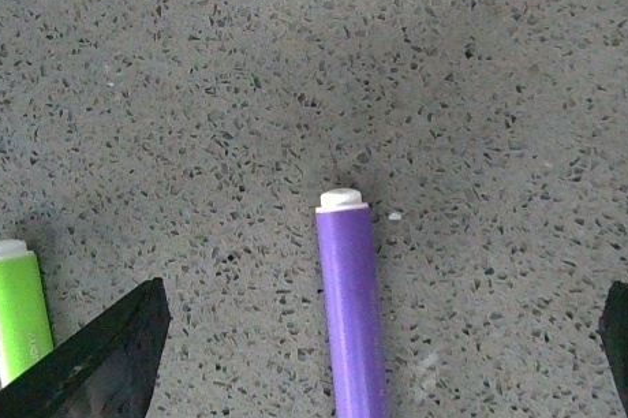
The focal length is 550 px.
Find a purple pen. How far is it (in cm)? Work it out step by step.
Pixel: (344, 220)
Opposite edges: (330, 351), (381, 347)
Apparent size = √((381 - 330)² + (351 - 347)²) = 51 px
True size ≈ 1.4 cm
Depth = focal length · true size / apparent size = 550 · 1.4 / 51 = 15.1 cm
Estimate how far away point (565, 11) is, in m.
0.162
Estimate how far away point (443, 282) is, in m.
0.161
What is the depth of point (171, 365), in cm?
16.7
